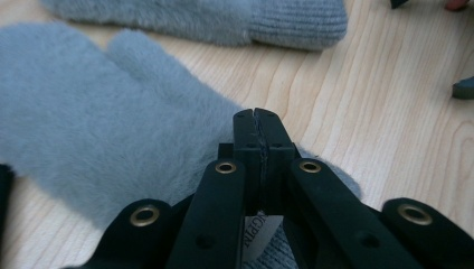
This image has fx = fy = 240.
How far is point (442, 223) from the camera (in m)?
0.056
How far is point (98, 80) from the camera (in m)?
0.147
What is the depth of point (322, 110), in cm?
15.9
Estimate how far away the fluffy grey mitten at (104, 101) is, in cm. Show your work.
Real span ≈ 10.8 cm
Edge pixels: (43, 189), (148, 39)
Span in pixels = √((148 - 43)² + (189 - 39)²) = 183 px
Distance = focal length × real span / span in pixels = 240 × 10.8 / 183 = 14.2 cm
